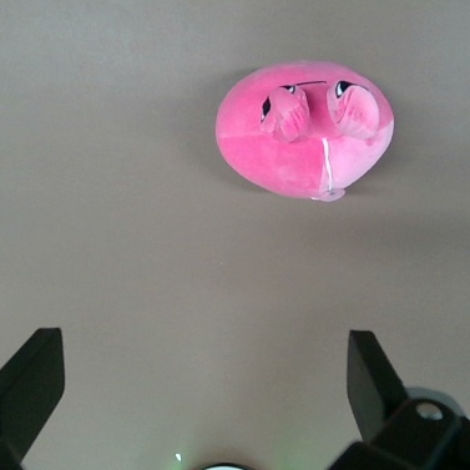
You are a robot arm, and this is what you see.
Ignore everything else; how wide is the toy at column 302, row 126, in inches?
6.5 in
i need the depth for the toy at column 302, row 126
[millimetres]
441 mm
